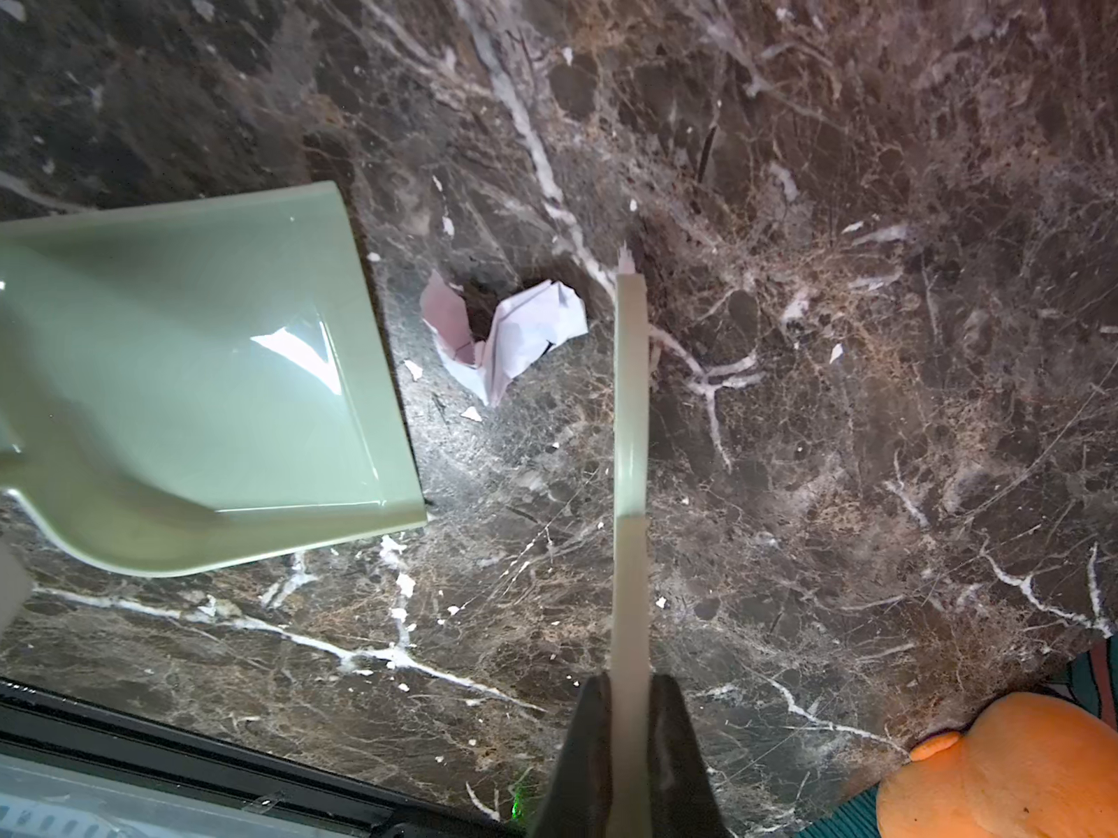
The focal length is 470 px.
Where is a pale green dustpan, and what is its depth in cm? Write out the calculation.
Location: (176, 377)
Opposite edges: (155, 205), (201, 571)
Size in pixels = sqrt((201 - 155)^2 + (571 - 205)^2) = 369 px
Physical size: about 14.0 cm
Distance = focal length * physical size / size in pixels = 470 * 14.0 / 369 = 17.8 cm
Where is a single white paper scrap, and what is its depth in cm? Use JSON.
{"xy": [511, 334], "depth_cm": 17.8}
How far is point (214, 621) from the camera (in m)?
0.23
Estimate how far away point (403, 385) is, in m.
0.19
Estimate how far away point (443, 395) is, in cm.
19.7
